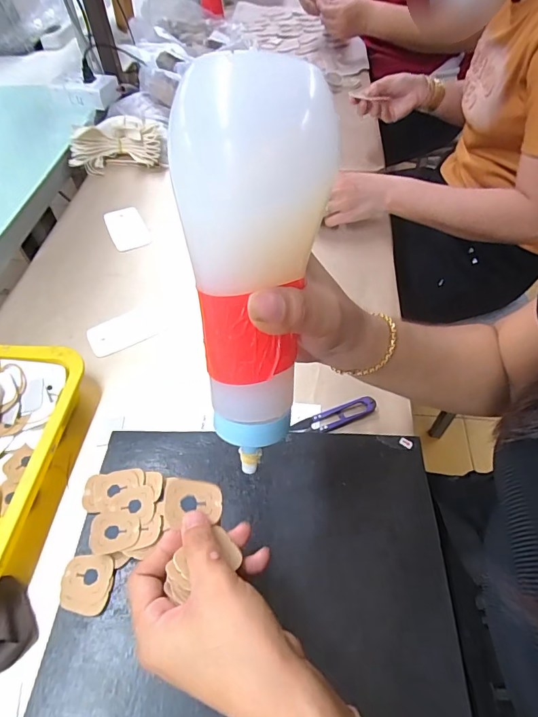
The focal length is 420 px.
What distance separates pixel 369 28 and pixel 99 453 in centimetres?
109.6

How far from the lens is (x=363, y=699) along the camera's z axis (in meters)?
0.29

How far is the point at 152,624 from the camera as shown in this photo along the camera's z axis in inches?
8.72

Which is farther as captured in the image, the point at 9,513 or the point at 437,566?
the point at 9,513

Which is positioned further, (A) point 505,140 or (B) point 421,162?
(B) point 421,162

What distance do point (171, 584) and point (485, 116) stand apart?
0.72 metres

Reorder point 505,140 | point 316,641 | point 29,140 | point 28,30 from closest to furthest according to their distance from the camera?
point 316,641
point 505,140
point 29,140
point 28,30

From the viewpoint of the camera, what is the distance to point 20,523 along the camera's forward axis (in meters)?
0.37

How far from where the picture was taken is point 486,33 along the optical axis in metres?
0.65

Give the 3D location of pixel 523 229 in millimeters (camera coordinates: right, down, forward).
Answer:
(343, -175, 561)

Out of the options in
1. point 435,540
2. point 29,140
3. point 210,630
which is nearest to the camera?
point 210,630

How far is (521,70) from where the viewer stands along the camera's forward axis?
0.52 meters

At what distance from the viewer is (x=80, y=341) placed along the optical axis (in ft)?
1.69

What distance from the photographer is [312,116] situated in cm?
17.1

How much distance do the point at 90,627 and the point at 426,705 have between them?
9.76 inches

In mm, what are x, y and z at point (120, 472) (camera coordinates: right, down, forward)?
(-137, 105, 383)

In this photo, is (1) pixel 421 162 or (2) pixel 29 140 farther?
(1) pixel 421 162

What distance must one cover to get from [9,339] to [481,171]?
734 mm

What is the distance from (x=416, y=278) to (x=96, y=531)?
2.008ft

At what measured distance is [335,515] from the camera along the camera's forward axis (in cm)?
36.4

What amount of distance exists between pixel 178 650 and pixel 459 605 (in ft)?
0.80

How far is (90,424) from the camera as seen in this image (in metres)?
0.45

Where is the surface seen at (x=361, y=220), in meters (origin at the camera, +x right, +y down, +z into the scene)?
(0.144, -0.216, 0.648)
